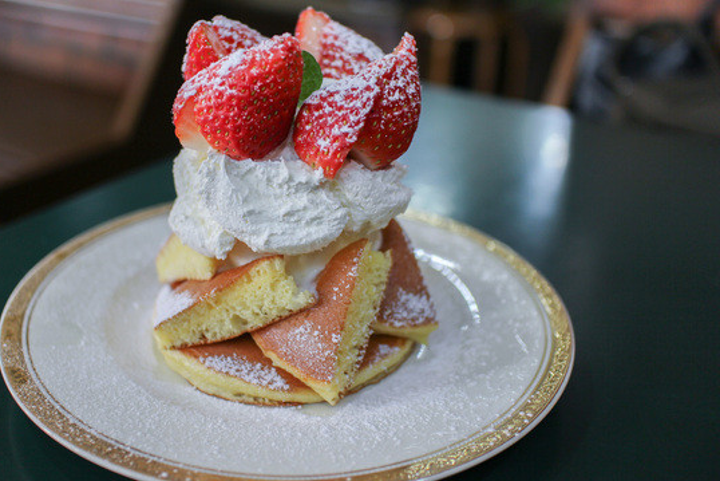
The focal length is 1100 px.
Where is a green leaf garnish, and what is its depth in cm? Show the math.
Position in the image: (309, 77)
Endpoints: (301, 103), (312, 55)
Size in pixels = √((312 - 301)² + (103 - 55)²) = 49 px
Physical size ≈ 1.9 cm
Distance = focal length · physical size / size in pixels = 1100 · 1.9 / 49 = 42.7 cm
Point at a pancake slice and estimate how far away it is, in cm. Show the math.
Position in the image: (265, 378)
Endpoints: (174, 370), (407, 357)
Size in pixels = √((407 - 174)² + (370 - 357)²) = 233 px
Physical size ≈ 8.8 cm
Distance = focal length · physical size / size in pixels = 1100 · 8.8 / 233 = 41.5 cm
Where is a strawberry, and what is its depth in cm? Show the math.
Position in the image: (363, 114)
Endpoints: (303, 160), (418, 70)
Size in pixels = √((418 - 303)² + (160 - 70)²) = 146 px
Physical size ≈ 5.4 cm
Distance = focal length · physical size / size in pixels = 1100 · 5.4 / 146 = 40.7 cm
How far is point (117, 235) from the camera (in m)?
0.510
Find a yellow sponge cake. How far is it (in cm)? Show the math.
Position in the image: (331, 322)
Endpoints: (299, 378), (375, 251)
Size in pixels = √((375 - 299)² + (378 - 251)²) = 148 px
Physical size ≈ 5.5 cm
Distance = focal length · physical size / size in pixels = 1100 · 5.5 / 148 = 40.9 cm
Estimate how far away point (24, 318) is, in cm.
43.1
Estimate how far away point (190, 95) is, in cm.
41.1
